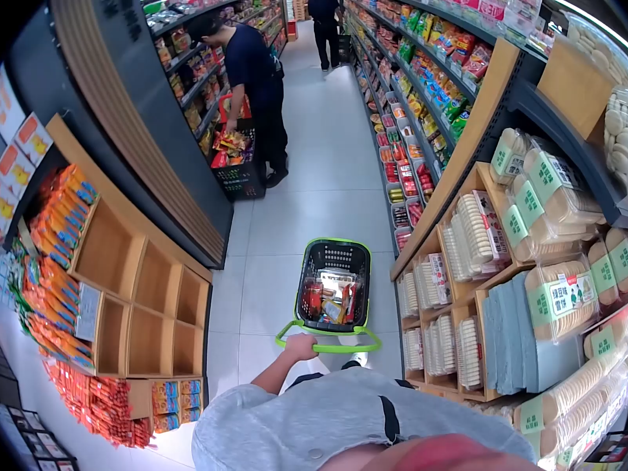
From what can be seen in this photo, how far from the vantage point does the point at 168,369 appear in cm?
98.4

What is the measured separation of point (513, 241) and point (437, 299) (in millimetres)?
572

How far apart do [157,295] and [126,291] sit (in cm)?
42.6

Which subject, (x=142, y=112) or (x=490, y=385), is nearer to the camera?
(x=490, y=385)

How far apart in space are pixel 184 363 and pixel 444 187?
1.756 meters

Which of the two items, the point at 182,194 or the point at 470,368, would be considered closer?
the point at 470,368

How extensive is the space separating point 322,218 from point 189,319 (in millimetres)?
1271

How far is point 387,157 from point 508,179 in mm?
1395

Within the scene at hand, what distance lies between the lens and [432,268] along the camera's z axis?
1011 mm

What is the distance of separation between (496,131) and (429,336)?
0.872 meters

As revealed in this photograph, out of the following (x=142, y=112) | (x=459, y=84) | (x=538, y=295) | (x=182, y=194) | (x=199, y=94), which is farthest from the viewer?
(x=199, y=94)

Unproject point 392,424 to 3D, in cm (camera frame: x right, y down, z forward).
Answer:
(9.3, 22.7, 21.3)

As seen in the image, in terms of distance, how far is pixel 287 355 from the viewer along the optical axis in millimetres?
587

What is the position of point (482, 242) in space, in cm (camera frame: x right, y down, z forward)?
(50.4, 1.6, 59.6)

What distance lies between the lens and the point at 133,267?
865 mm

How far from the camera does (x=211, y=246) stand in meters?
1.501

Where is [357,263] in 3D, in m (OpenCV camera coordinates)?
(0.256, 0.166, 1.400)

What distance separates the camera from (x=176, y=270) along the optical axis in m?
1.256

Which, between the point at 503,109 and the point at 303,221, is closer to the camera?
the point at 503,109

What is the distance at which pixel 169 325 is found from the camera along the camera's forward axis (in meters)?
1.089

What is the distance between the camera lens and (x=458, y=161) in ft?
2.129

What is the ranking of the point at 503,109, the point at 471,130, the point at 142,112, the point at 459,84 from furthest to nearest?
the point at 142,112 > the point at 459,84 > the point at 471,130 > the point at 503,109

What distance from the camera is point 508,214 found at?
442mm
